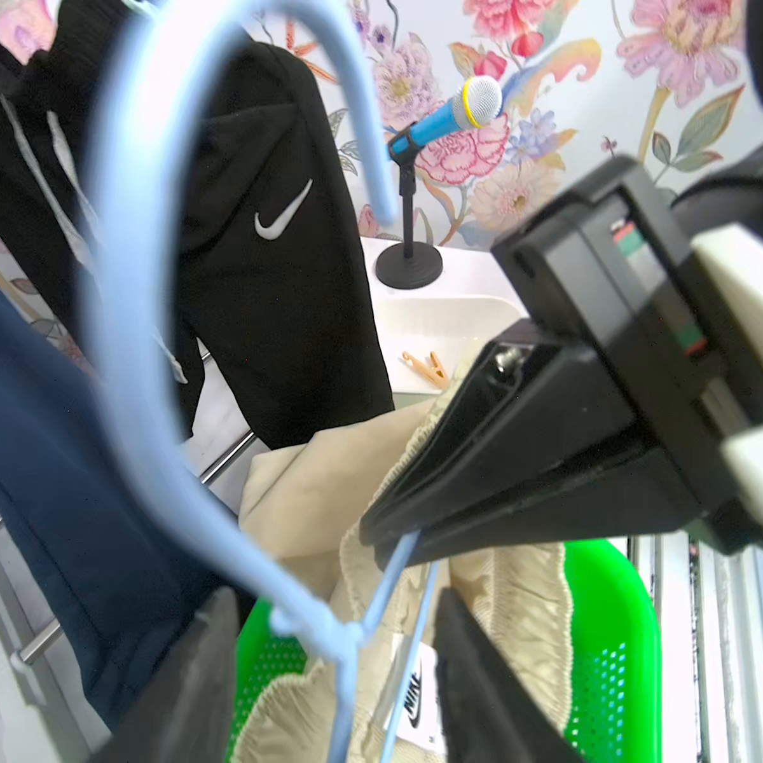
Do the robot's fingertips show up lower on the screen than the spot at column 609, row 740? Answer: No.
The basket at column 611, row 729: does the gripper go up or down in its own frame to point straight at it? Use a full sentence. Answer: In gripper coordinates, the vertical direction toward the basket at column 611, row 729 is down.
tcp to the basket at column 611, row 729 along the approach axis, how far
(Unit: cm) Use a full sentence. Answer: To be level with the basket, the gripper must still advance 8.3cm.
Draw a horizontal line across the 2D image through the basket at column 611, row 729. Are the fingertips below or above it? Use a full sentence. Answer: In the 2D image, the fingertips are above the basket at column 611, row 729.
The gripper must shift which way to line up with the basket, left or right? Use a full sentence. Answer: Relative to my fingers, the basket is on my right.
